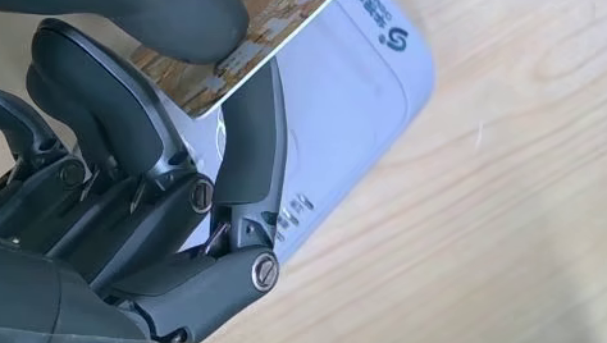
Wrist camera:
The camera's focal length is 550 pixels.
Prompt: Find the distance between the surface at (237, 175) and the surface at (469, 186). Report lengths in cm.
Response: Best guess: 17.8 cm.

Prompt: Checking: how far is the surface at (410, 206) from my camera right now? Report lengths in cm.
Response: I'd say 26.9 cm.

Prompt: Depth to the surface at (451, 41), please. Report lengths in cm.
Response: Estimated at 26.0 cm.

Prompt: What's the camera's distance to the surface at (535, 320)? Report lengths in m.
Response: 0.322 m or so.

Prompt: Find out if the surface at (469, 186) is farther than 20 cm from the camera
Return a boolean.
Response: true

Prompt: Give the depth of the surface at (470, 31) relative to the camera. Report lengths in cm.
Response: 26.4 cm from the camera.

